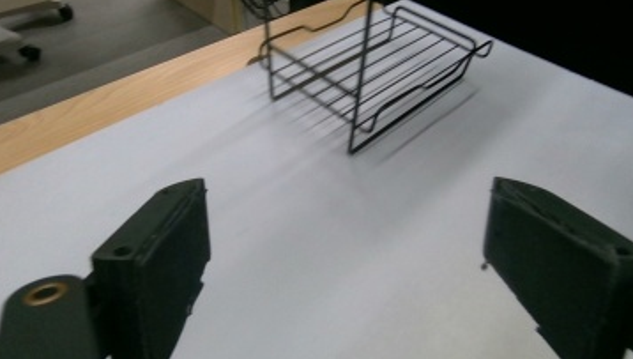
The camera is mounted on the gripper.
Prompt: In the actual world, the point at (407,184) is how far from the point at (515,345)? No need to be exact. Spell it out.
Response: five inches

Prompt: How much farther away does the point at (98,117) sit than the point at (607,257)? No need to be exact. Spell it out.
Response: thirteen inches

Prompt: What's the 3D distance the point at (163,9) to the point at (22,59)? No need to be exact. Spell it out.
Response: twenty-five inches

